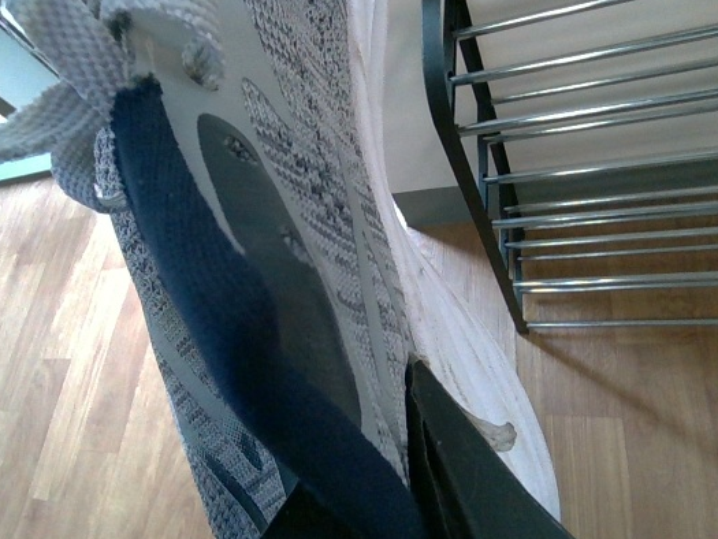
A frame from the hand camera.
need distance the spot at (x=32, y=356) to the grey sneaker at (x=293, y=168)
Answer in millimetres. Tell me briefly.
1543 mm or so.

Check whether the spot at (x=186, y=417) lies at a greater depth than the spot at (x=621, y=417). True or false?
false

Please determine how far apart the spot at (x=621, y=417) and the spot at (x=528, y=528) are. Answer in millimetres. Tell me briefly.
That's roughly 738 mm.

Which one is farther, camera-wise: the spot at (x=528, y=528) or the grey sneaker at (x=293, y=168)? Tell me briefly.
Farther: the grey sneaker at (x=293, y=168)

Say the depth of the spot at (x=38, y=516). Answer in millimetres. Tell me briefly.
The spot at (x=38, y=516) sits about 1108 mm away.

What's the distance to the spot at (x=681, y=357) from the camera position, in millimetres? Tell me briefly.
Roughly 717 mm.

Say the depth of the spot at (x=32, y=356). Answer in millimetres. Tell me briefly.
1364 mm or so.

